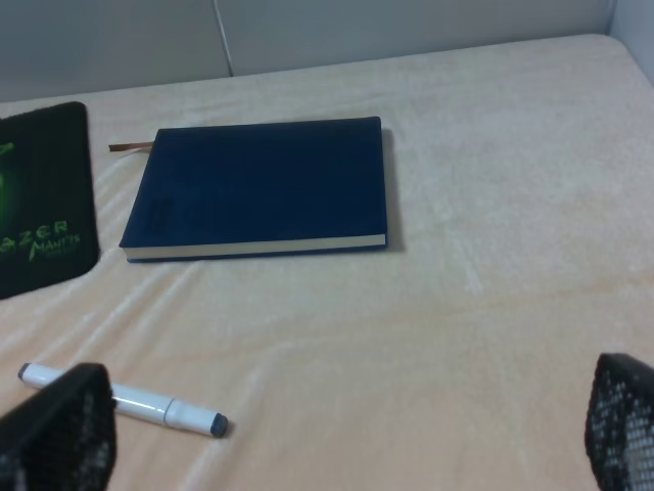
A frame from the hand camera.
Pixel column 318, row 217: more than 99 centimeters from the lens or not? Answer yes or no.
No
Pixel column 549, row 232: more than 40 centimeters from the lens or not? Answer yes or no.
Yes
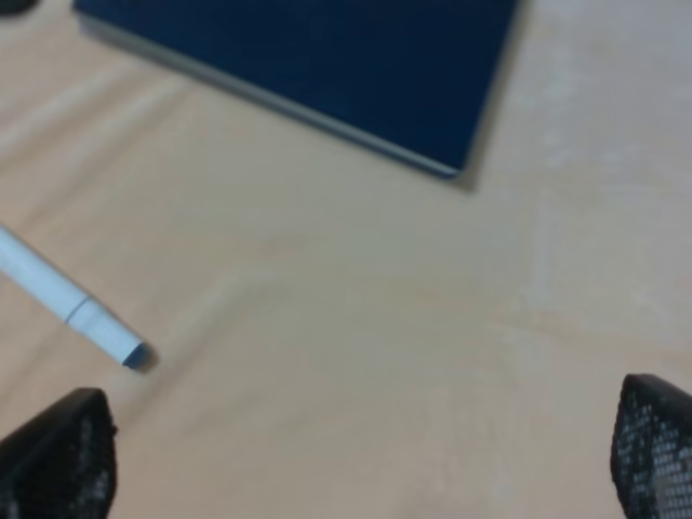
Pixel column 103, row 340: more than 70 centimeters from the lens or not? Answer yes or no.
No
Pixel column 329, row 361: more than 80 centimeters from the lens or not? Answer yes or no.
No
